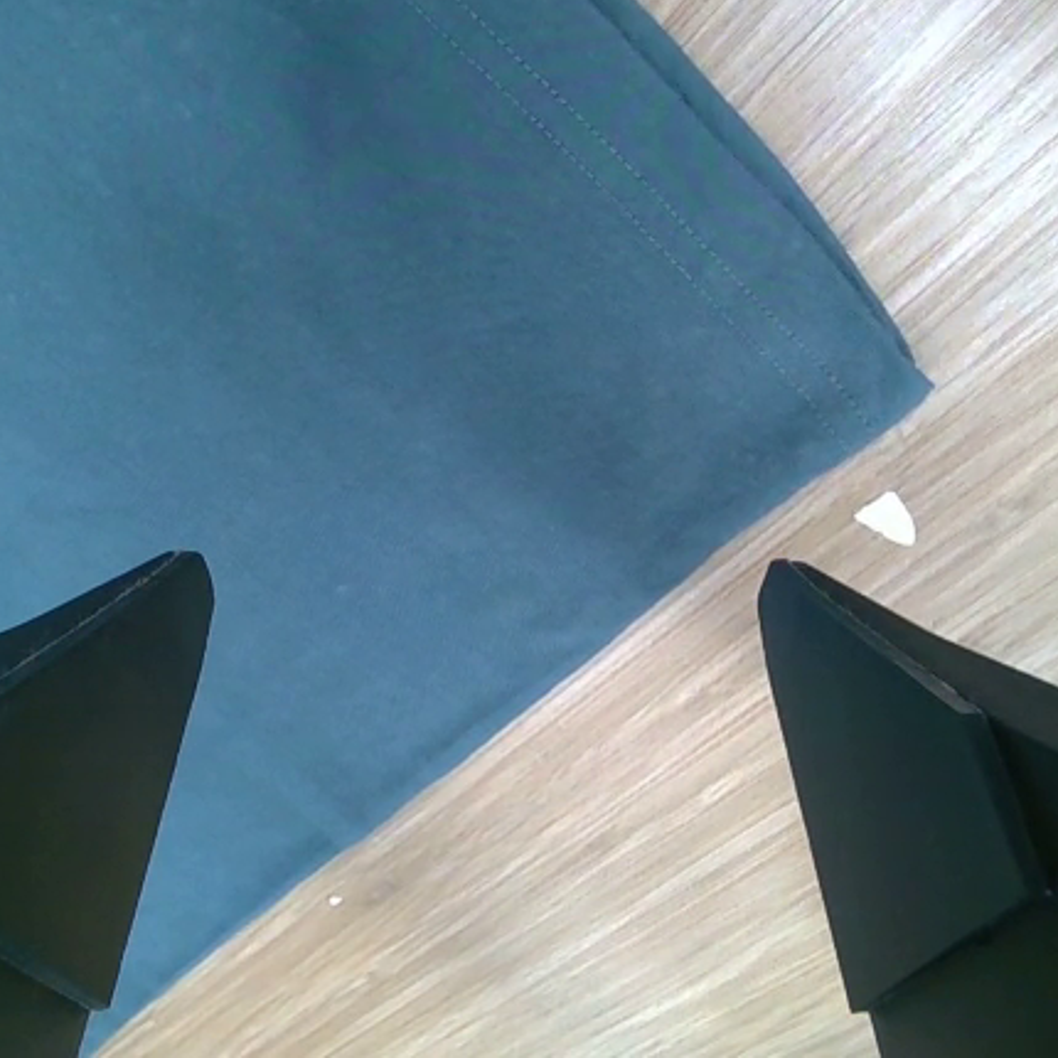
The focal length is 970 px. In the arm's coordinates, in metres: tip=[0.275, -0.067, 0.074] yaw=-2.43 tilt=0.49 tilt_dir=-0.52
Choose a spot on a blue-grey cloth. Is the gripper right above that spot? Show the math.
Blue-grey cloth: at (286, 227)
Spot straight below the gripper: (534, 436)
Error right in the picture ≈ -0.051 m
Error up in the picture ≈ 0.042 m
Picture right, in the arm's axes = (cos(yaw), sin(yaw)) = (cos(-2.43), sin(-2.43)) = (-0.757, -0.653)
Picture up, in the arm's axes = (-sin(yaw), cos(yaw)) = (0.653, -0.757)
Move = error right × picture right + error up × picture up = -0.051 × (-0.757, -0.653) + 0.042 × (0.653, -0.757) = (0.066, 0.002) m
Target = tip + move = (0.275, -0.067) + (0.066, 0.002) = (0.341, -0.065) m
Distance to move = √(0.066² + 0.002²) = 0.066 m
Lined up (within 0.02 m)? 0.066 ≥ 0.02, so no
